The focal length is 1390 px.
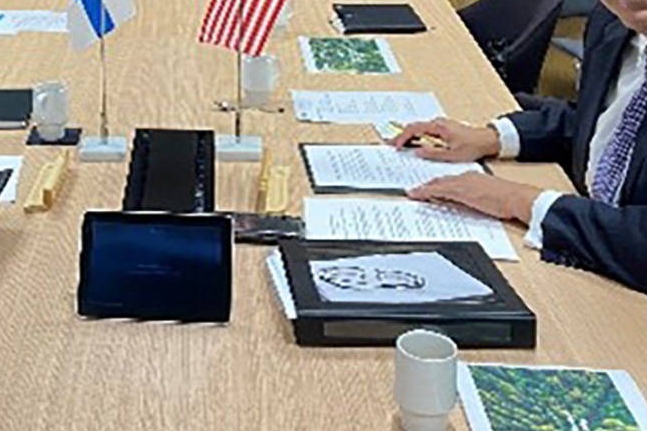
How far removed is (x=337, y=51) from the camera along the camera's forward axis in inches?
132

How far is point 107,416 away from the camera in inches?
63.9

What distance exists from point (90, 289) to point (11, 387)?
238 millimetres

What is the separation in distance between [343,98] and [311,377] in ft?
4.29

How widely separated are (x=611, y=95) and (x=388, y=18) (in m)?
1.19

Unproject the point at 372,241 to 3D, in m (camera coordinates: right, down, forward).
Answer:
(0.07, 0.04, 2.13)

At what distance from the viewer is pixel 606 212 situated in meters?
2.13

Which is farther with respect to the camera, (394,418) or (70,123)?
(70,123)

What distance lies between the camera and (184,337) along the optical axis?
184 cm

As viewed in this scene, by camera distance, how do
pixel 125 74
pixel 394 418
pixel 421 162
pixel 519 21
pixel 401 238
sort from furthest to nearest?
1. pixel 519 21
2. pixel 125 74
3. pixel 421 162
4. pixel 401 238
5. pixel 394 418

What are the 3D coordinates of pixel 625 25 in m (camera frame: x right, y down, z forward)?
(0.52, -0.33, 2.45)

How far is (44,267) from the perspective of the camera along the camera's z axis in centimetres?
204

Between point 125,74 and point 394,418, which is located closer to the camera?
point 394,418

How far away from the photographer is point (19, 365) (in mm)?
1736

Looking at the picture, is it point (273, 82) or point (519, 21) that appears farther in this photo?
point (519, 21)

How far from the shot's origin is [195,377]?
68.1 inches

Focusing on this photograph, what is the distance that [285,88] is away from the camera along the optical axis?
304cm

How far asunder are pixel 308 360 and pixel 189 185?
2.16ft

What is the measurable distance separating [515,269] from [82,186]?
0.77 m

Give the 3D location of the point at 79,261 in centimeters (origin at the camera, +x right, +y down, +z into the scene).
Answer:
(-35, 7, 196)

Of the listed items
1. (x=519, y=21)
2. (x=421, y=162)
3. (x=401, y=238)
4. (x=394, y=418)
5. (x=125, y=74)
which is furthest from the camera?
(x=519, y=21)

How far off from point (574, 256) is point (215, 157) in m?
0.73

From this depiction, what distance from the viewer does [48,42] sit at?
10.9 ft
